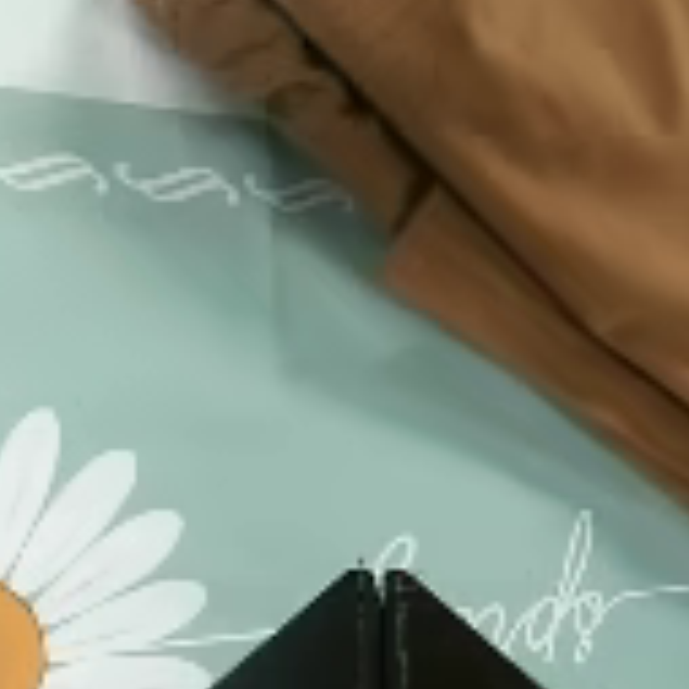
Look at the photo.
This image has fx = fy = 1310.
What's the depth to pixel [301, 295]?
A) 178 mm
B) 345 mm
B)

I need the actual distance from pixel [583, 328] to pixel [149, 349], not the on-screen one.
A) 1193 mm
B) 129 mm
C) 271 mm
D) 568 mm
B)

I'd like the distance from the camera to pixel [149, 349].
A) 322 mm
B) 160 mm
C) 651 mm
A)

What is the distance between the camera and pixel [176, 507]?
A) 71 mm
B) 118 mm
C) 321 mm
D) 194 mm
C)

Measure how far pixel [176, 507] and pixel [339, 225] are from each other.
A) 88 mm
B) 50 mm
A)

